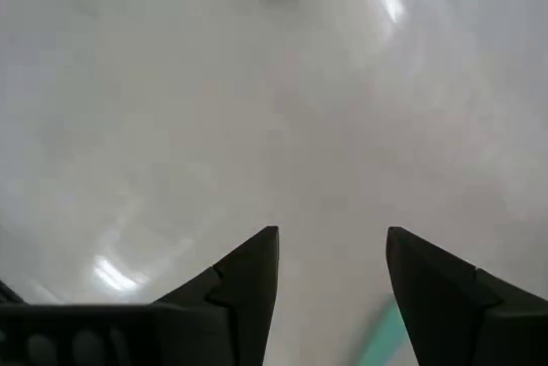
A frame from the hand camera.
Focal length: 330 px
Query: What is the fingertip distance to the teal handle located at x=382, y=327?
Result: roughly 0.170 m
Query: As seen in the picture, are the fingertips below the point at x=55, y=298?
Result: no
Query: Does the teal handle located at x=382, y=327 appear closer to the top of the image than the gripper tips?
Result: no
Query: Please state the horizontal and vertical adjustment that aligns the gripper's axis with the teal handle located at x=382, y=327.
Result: 0.049 m to the right, 0.131 m down
